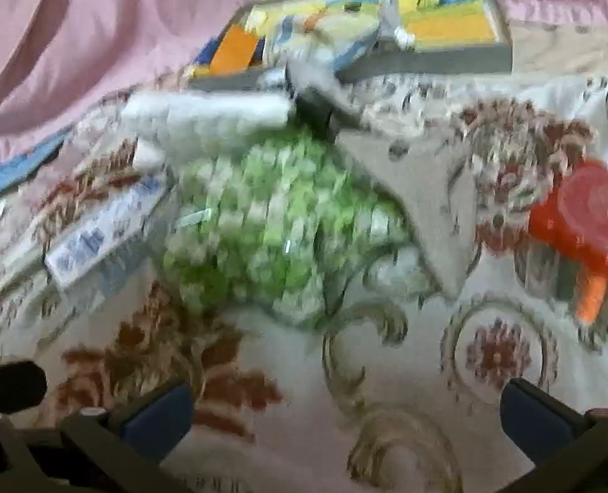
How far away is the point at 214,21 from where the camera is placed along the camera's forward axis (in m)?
0.632

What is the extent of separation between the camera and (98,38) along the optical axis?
0.615m

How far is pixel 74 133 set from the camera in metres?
0.606

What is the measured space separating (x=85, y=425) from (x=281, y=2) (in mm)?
685

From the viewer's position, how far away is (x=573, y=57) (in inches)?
21.51

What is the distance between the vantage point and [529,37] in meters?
0.563

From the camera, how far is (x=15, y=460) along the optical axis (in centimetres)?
6.5

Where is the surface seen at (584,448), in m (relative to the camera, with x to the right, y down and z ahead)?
(0.049, 0.035, 0.066)

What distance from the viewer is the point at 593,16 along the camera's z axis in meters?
0.524

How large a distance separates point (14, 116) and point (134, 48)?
203 mm

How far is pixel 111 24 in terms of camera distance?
0.614 m

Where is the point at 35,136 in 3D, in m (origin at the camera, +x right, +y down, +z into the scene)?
(-0.386, -0.165, 0.589)
